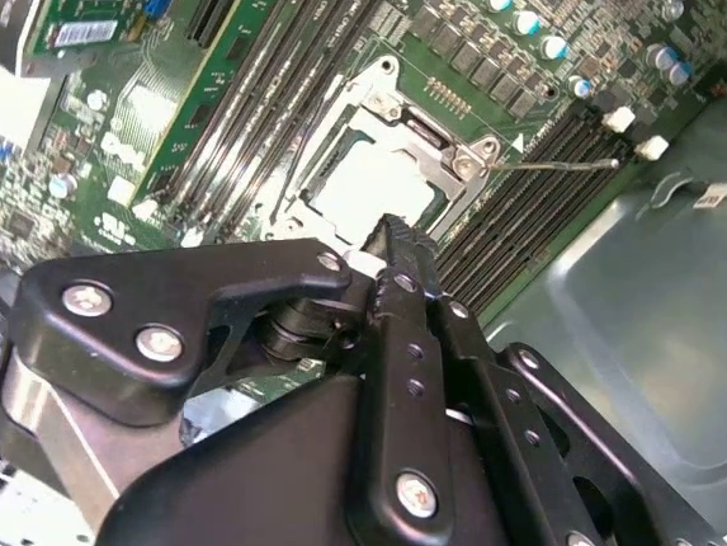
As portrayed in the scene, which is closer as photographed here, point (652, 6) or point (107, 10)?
point (107, 10)

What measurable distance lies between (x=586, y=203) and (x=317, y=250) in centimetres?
16.2

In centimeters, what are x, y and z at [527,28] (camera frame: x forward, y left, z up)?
(19.1, -6.2, 9.3)

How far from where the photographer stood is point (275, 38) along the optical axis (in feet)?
0.652

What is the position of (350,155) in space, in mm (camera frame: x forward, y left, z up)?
(217, 5, 50)

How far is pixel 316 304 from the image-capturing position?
105 millimetres

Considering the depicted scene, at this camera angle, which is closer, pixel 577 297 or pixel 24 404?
pixel 24 404

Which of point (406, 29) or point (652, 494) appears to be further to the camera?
point (406, 29)

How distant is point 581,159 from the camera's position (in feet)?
0.724

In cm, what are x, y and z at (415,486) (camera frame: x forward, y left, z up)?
(6.3, -0.7, -2.7)

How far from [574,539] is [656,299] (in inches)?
5.77

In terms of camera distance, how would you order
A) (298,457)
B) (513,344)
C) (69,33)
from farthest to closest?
(69,33) > (513,344) > (298,457)

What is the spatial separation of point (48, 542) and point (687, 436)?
26.6cm

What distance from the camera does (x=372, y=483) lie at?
0.061 metres

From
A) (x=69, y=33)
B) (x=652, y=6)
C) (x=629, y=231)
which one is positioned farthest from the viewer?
(x=629, y=231)

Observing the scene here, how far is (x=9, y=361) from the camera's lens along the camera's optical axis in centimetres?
6.9

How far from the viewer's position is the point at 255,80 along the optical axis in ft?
0.677

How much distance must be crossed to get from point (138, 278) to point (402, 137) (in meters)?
0.157

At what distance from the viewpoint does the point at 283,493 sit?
62 millimetres

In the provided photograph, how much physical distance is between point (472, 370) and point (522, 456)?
2.4 centimetres

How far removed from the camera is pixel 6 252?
0.821ft

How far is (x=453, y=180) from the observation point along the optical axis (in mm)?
221

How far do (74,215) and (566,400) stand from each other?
23.1cm
